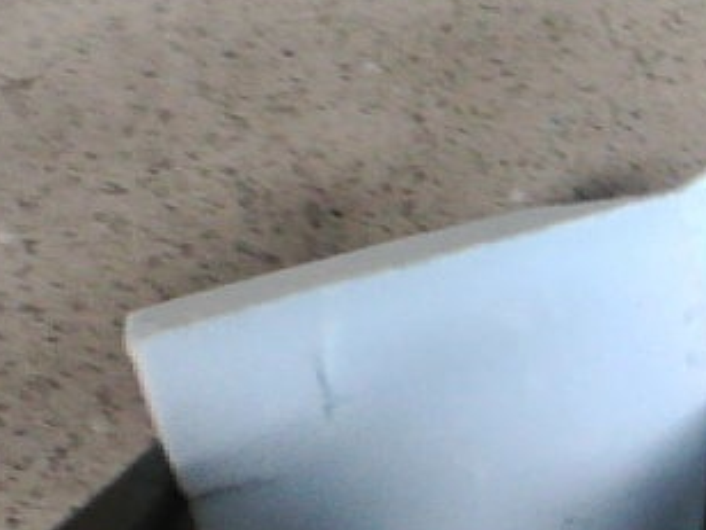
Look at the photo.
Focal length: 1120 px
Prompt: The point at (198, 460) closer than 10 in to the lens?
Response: yes

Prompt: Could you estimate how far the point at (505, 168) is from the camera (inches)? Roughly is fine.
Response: about 11 in

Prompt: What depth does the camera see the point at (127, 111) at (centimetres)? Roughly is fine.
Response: about 27 cm

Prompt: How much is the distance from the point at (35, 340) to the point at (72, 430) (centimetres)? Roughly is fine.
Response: about 2 cm

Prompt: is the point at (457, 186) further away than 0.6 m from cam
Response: no

